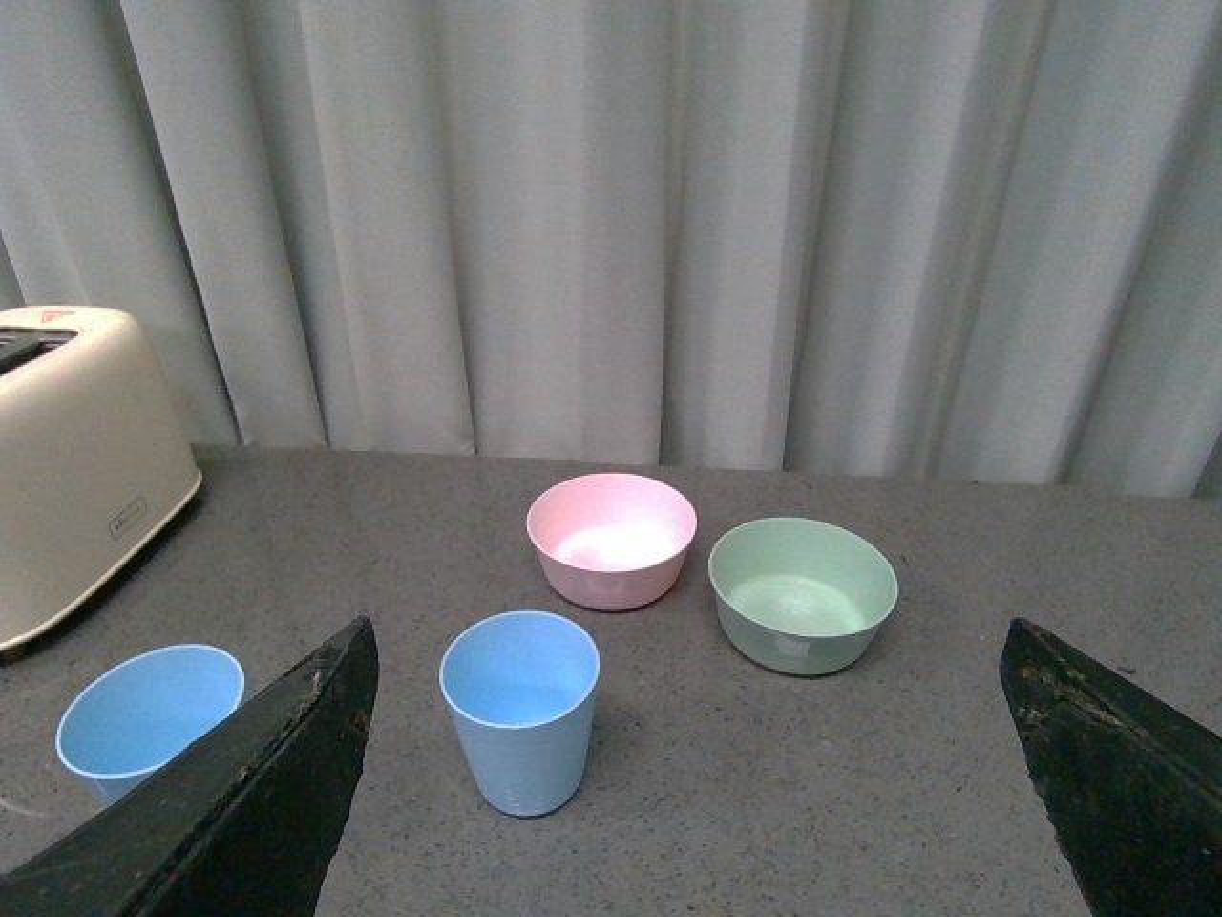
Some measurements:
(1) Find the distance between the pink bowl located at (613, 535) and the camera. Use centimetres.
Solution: 58.5
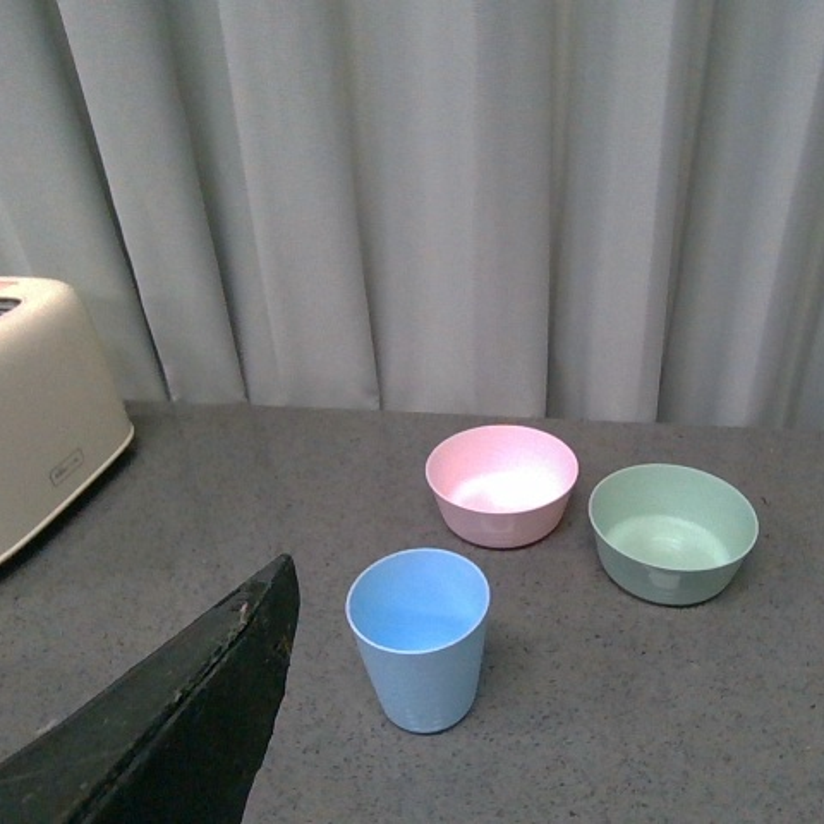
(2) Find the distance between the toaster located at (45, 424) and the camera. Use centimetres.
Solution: 52.0
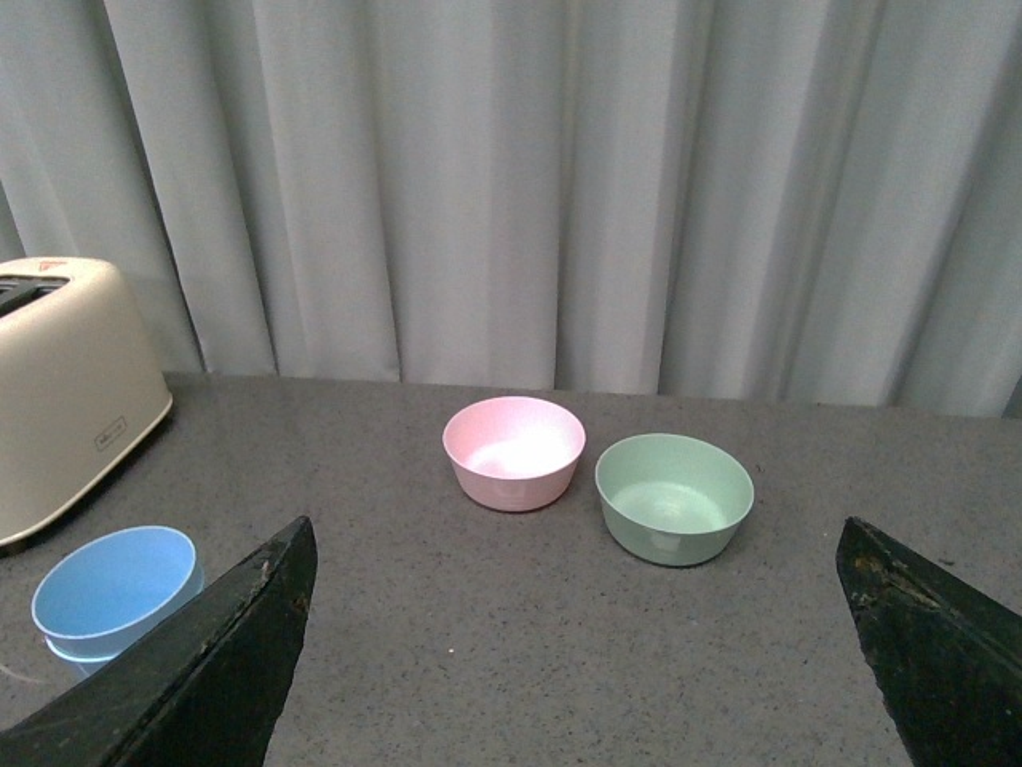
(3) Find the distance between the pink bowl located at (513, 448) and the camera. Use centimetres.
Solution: 58.5
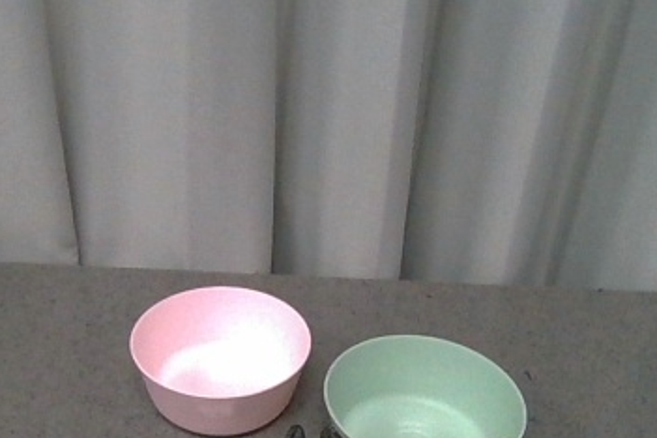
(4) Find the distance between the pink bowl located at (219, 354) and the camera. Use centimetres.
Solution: 54.3
